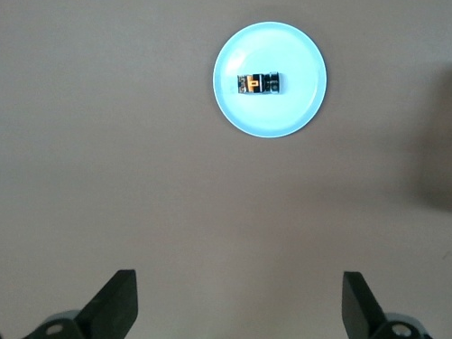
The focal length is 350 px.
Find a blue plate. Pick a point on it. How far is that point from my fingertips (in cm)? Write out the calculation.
Where the fingertips would meet: at (239, 290), depth ≈ 16.4 cm
Blue plate: at (265, 46), depth ≈ 57.2 cm
Ahead = object depth − fingertip depth = 57.2 − 16.4 = 40.8 cm
Right of the fingertips ≈ 1.7 cm
Down from the fingertips ≈ -24.5 cm
Straight-line distance = √(ahead² + right² + down²) = √(40.8² + 1.7² + (-24.5)²) = 47.6 cm
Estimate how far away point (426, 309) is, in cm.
65.7
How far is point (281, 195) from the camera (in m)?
0.626
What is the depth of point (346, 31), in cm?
56.8
